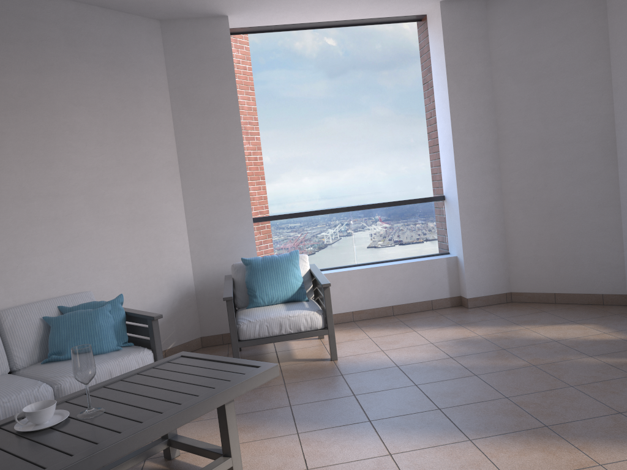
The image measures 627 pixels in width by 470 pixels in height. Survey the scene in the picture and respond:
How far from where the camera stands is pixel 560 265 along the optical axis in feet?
16.4

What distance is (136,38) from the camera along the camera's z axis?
14.7 ft

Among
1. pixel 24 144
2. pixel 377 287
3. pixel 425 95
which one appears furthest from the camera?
pixel 425 95

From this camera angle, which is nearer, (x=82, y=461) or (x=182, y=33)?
(x=82, y=461)

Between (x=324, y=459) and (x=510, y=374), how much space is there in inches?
57.0

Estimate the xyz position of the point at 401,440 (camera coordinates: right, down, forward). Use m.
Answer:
(0.44, 1.03, 2.70)

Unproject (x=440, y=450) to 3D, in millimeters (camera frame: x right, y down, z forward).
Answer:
(601, 1018, 2567)

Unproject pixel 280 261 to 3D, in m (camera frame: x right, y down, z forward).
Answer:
(-0.27, 0.21, 4.44)

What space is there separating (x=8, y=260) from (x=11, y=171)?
60 cm

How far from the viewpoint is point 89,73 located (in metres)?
4.14

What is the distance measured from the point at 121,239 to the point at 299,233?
1.72 metres

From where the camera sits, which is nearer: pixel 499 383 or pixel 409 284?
pixel 499 383

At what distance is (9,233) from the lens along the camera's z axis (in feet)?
11.9

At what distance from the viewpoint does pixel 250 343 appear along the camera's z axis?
401 centimetres

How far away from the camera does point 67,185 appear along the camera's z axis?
3.96 metres

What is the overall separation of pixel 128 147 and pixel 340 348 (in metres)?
2.36

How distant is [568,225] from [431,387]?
2.44m

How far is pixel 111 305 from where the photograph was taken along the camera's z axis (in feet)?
11.9

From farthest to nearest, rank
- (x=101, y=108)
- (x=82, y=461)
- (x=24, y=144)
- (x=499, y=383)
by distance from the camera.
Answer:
1. (x=101, y=108)
2. (x=24, y=144)
3. (x=499, y=383)
4. (x=82, y=461)

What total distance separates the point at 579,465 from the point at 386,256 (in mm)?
3271

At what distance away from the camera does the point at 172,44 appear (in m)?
4.71

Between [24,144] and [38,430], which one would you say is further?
[24,144]

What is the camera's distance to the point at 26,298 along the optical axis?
3704 mm
